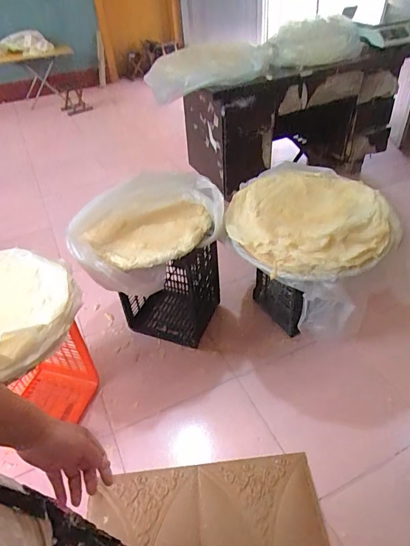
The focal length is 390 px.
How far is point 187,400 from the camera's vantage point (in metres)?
1.541

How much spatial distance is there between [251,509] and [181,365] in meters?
0.606

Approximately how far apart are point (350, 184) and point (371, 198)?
3.89 inches

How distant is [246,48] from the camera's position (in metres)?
1.794

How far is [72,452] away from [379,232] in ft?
3.758

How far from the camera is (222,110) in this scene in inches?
76.02

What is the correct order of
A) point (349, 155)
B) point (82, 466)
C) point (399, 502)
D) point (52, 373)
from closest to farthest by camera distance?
point (82, 466), point (399, 502), point (52, 373), point (349, 155)

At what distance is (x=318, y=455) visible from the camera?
143.4 centimetres

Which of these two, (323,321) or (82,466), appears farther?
(323,321)

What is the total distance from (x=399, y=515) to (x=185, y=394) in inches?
32.22

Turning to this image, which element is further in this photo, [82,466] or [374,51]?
[374,51]

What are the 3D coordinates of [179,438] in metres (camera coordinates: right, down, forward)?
(-0.093, 0.593, 1.388)

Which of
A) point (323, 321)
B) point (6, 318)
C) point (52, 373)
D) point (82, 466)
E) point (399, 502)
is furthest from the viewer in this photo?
point (323, 321)

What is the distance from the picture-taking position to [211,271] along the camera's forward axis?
1.690 m

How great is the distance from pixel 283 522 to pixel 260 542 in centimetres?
9.0

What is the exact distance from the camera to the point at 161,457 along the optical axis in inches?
52.43

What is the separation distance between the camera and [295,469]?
124.5 cm

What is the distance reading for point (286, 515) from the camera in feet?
3.875

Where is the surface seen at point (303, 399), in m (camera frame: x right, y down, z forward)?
(0.479, 0.618, 1.882)

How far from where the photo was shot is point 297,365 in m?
1.873

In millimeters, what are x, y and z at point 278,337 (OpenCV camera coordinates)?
(354, 311, 1877)

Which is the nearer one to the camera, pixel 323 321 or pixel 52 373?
pixel 52 373

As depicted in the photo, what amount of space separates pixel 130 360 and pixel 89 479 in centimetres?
113.7
